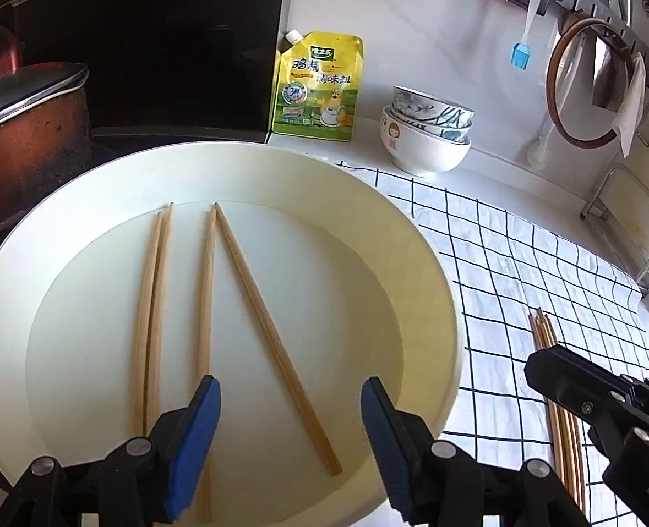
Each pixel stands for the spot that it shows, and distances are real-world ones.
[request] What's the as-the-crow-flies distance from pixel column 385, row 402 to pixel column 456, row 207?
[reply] around 36.6 centimetres
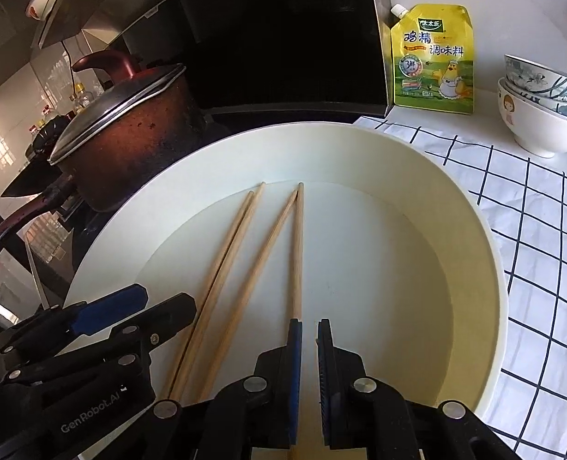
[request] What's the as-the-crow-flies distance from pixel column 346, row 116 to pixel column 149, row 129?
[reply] around 28.4 centimetres
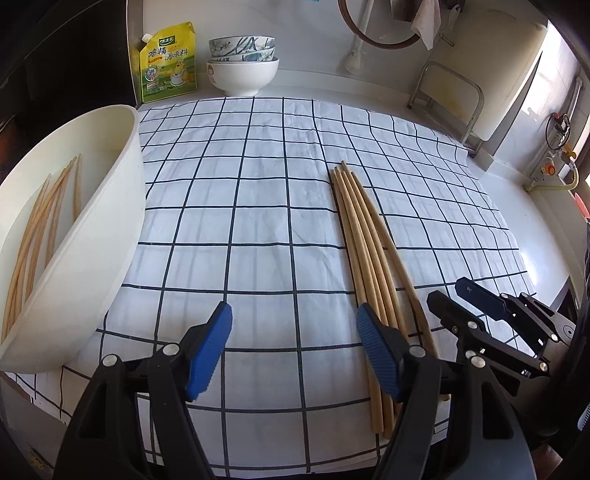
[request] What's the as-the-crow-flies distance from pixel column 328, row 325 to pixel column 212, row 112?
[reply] around 32.6 centimetres
